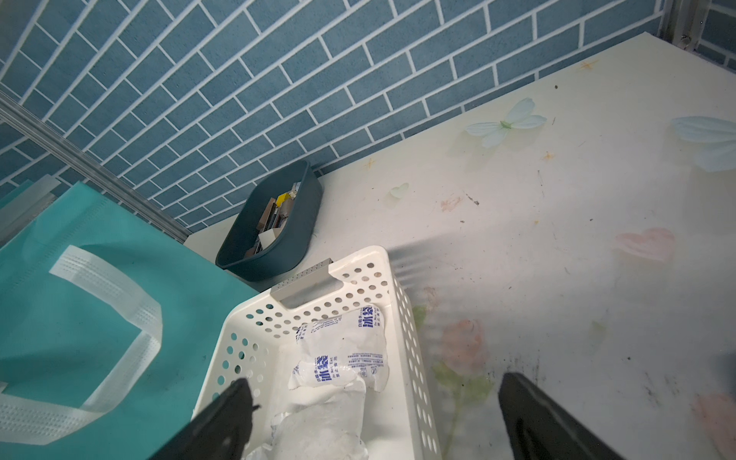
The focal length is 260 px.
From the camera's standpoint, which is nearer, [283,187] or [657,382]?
[657,382]

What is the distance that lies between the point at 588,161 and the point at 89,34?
855 mm

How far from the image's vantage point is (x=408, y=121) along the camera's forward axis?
1.763ft

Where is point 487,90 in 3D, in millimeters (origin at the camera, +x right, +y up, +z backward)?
(210, 250, -469)

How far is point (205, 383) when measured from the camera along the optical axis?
9.97 inches

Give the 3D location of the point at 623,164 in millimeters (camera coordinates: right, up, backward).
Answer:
(275, 76, -282)

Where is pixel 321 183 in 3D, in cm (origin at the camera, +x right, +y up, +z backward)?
(-11.9, 11.9, -60.8)

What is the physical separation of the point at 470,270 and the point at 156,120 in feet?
2.453

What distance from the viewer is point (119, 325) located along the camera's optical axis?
240 millimetres

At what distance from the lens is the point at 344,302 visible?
307 mm

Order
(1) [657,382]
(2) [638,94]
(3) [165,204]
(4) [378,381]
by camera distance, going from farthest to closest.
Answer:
(3) [165,204] → (2) [638,94] → (4) [378,381] → (1) [657,382]

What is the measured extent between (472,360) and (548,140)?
11.75 inches

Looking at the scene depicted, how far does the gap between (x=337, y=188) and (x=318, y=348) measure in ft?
1.141

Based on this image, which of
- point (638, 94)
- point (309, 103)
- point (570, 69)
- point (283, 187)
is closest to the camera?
point (638, 94)

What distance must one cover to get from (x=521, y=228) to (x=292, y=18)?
1.562 ft

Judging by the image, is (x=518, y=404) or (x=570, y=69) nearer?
(x=518, y=404)

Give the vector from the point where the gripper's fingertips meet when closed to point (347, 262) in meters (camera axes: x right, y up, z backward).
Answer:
(-0.025, 0.027, -0.172)

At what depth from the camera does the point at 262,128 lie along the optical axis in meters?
0.595

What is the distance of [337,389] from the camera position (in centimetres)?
27.6

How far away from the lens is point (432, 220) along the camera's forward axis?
364 millimetres

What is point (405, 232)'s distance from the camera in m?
0.375

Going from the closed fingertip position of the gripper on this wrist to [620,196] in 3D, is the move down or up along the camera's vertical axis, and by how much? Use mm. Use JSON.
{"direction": "up", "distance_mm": 90}

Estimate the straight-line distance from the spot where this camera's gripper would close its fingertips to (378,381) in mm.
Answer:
177

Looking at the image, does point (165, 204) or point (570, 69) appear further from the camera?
point (165, 204)

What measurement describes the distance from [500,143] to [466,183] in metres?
0.086

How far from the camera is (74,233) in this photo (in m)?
0.231

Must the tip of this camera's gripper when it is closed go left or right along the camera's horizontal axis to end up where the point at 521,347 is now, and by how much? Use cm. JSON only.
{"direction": "right", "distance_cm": 12.9}
